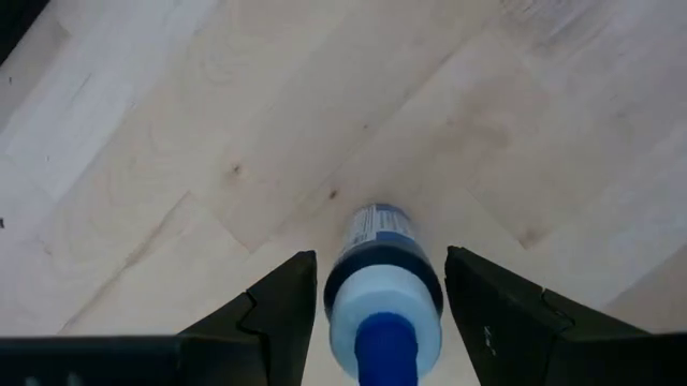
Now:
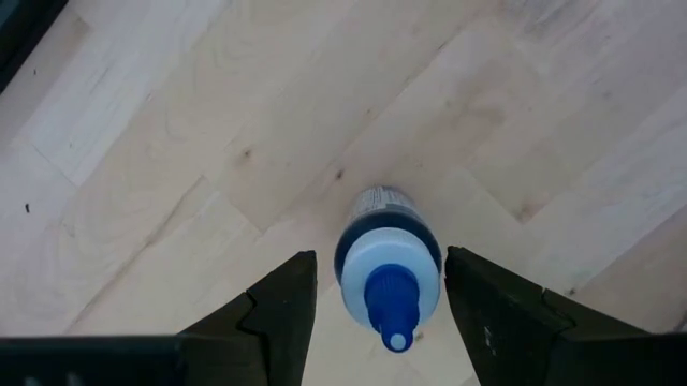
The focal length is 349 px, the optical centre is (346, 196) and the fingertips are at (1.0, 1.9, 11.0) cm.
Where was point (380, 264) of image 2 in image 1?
[374, 312]
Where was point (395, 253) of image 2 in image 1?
[391, 299]
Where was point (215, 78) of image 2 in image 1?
[202, 89]
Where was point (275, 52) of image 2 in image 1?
[266, 61]
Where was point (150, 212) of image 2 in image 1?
[133, 230]
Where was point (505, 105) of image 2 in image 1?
[510, 125]
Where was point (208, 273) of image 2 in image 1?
[193, 295]
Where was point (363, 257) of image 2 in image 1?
[355, 302]
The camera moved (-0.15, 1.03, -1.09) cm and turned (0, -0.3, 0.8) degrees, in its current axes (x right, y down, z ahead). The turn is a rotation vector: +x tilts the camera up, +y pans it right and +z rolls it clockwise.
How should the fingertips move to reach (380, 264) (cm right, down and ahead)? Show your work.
Match in image 1: (374, 312)
Lens distortion: small
With the camera's turn undone = (374, 312) rotated by (0, 0.3, -0.8) degrees = (377, 312)
Disparity in y = 312 - 264 = 48 px
Pixels from centre = 312 - 196 = 116 px
Depth = (focal length × move down - pixels from centre × move ahead) / disparity = (349 × 1.03 - 116 × (-1.09)) / 48 = (359.47 - (-126.44)) / 48 = 485.91 / 48 = 10.1 cm
Right of the camera = (x - centre x) × depth / focal length = (380 - 346) × 10.1 / 349 = 1.0 cm
Down from the camera = (y - centre y) × depth / focal length = (264 - 196) × 10.1 / 349 = 2.0 cm
From the fingertips = (right, down, depth) - fingertips = (1.0, 2.0, 10.1) - (1.0, 1.9, 11.0) = (0.0, 0.1, -0.9) cm
Between the fingers? yes
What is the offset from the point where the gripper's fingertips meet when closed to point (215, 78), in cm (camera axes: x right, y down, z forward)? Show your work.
Match in image 1: (202, 89)
Lens distortion: small
With the camera's turn undone = (202, 89) rotated by (0, 0.3, -0.8) degrees = (203, 91)
Disparity in y = 91 - 78 = 13 px
Pixels from centre = 91 - 196 = -105 px
Depth = (focal length × move down - pixels from centre × move ahead) / disparity = (349 × 1.03 - (-105) × (-1.09)) / 13 = (359.47 - 114.45) / 13 = 245.02 / 13 = 18.8 cm
Right of the camera = (x - centre x) × depth / focal length = (215 - 346) × 18.8 / 349 = -7.1 cm
Down from the camera = (y - centre y) × depth / focal length = (78 - 196) × 18.8 / 349 = -6.4 cm
From the fingertips = (right, down, depth) - fingertips = (-7.1, -6.4, 18.8) - (1.0, 1.9, 11.0) = (-8.1, -8.3, 7.8) cm
Between the fingers? no
